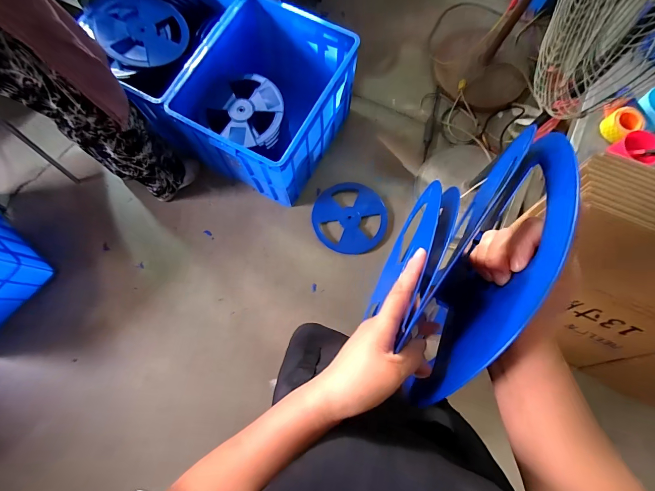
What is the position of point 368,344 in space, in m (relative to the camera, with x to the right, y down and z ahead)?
(0.036, 0.088, 0.287)

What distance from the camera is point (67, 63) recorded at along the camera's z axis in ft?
2.479

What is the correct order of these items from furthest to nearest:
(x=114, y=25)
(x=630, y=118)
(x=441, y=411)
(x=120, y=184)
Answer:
(x=120, y=184) > (x=114, y=25) > (x=630, y=118) > (x=441, y=411)

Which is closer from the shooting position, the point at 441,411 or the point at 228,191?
the point at 441,411

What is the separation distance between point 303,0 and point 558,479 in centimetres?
188.0

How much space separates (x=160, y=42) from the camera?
1.151 metres

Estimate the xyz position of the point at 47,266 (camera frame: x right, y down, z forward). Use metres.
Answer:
(-1.194, 0.092, 1.340)

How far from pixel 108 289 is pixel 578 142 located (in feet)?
5.854

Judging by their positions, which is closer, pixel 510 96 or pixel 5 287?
pixel 5 287

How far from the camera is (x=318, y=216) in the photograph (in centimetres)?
136.4

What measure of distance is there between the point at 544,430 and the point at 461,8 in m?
1.703

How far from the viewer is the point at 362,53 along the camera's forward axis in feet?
4.973

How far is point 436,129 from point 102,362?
5.916 feet

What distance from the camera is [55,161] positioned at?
128.5 centimetres

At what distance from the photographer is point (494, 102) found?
1434 mm

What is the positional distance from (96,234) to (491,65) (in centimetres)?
183.3

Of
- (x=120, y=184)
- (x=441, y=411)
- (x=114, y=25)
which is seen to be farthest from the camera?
(x=120, y=184)

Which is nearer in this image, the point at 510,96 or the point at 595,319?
the point at 595,319

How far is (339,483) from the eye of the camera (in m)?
0.227

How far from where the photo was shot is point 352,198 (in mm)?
1382

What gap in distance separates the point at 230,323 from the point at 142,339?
44.5 centimetres

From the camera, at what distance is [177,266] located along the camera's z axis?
4.441 ft

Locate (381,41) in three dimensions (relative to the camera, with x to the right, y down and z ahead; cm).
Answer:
(24.7, -94.4, 153.5)
